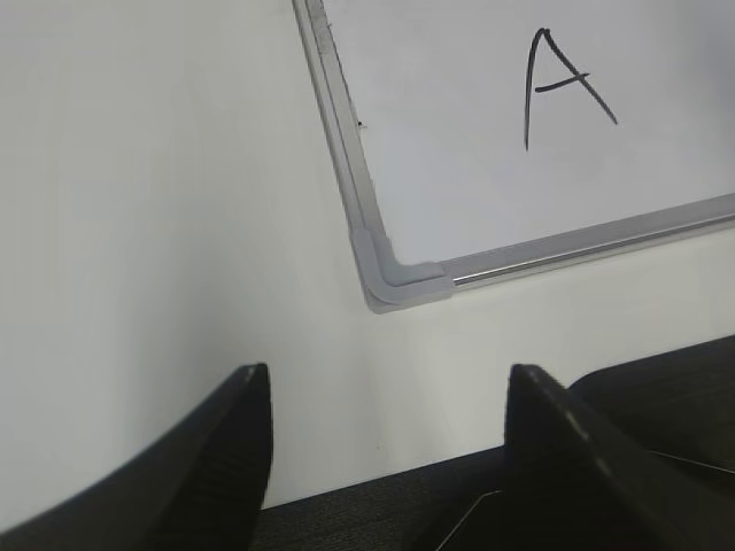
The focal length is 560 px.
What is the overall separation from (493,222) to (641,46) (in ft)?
0.514

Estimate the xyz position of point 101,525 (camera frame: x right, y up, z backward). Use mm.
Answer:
(-31, -31, -67)

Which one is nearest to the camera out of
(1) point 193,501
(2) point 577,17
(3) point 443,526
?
(1) point 193,501

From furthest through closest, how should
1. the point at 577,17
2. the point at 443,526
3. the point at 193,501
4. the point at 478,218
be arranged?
1. the point at 577,17
2. the point at 478,218
3. the point at 443,526
4. the point at 193,501

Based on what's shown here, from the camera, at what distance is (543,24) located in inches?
14.41

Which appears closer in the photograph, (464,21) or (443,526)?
(443,526)

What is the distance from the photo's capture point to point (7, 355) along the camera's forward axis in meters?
0.304

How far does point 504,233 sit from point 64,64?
297 millimetres

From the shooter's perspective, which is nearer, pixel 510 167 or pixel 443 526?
pixel 443 526

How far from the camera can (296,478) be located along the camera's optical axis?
0.282 m

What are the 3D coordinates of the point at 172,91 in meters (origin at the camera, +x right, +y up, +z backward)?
(-0.123, 0.105, -0.359)

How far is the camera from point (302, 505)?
279 mm

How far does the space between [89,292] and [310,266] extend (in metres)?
0.123

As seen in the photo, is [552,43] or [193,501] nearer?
[193,501]

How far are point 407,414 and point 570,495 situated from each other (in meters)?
0.209

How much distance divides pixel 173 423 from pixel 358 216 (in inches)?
5.79

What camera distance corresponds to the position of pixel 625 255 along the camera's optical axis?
1.048 ft

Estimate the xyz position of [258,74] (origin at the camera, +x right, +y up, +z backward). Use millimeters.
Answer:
(-69, 117, -362)

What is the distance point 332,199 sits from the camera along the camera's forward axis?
0.332 meters

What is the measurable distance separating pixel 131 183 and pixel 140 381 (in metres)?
0.118

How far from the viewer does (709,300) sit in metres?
0.309

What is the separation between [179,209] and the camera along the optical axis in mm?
332

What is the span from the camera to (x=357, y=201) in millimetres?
326
